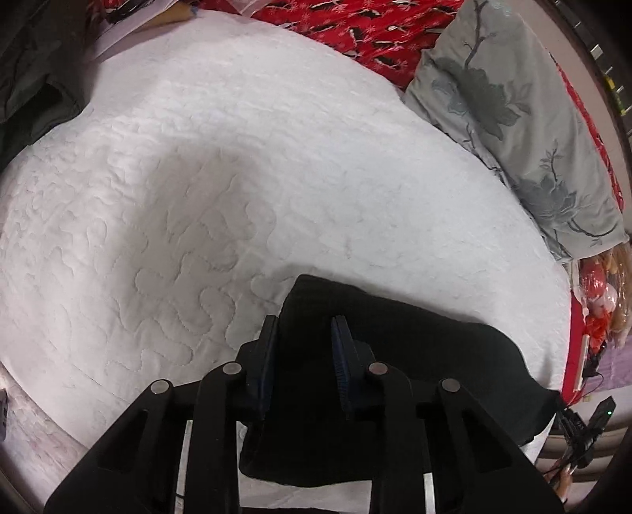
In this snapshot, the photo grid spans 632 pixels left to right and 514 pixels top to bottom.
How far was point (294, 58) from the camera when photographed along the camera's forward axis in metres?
0.24

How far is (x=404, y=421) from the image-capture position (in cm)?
5.0

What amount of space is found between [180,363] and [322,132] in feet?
0.70

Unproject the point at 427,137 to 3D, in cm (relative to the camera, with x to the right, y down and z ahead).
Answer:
(16.1, -16.2, 26.4)

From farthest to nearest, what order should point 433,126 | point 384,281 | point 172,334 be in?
point 433,126, point 384,281, point 172,334

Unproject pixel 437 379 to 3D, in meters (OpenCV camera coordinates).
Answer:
(0.096, 0.088, 0.144)

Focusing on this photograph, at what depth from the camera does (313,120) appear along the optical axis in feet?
0.66

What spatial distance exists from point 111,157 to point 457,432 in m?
0.25

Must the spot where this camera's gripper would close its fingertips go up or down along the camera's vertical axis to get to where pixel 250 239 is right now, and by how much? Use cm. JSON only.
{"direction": "up", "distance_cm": 4.8}

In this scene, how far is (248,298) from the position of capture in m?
0.14

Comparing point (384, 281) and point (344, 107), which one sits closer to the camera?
point (384, 281)

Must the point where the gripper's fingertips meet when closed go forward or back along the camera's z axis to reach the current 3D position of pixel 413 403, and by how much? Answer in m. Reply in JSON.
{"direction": "back", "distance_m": 0.074}

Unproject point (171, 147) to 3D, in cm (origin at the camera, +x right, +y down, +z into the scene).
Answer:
(-10.3, -8.7, 15.3)

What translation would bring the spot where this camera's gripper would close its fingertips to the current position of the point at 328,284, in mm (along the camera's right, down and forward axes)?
(14, -20, 17)

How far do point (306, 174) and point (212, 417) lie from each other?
0.550 feet

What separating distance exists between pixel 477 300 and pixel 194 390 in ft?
0.84

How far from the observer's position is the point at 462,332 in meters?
0.16

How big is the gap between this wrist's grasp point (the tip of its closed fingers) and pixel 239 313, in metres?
0.04

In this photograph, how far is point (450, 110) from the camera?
0.27 meters

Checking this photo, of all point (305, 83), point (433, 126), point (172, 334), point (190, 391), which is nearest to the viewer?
point (190, 391)

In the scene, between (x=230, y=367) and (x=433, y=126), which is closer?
(x=230, y=367)

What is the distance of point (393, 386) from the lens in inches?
2.53

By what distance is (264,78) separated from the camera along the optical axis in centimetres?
20.6

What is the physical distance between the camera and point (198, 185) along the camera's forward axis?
5.89 inches

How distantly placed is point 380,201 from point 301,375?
0.15m

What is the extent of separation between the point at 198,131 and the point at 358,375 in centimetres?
19.8
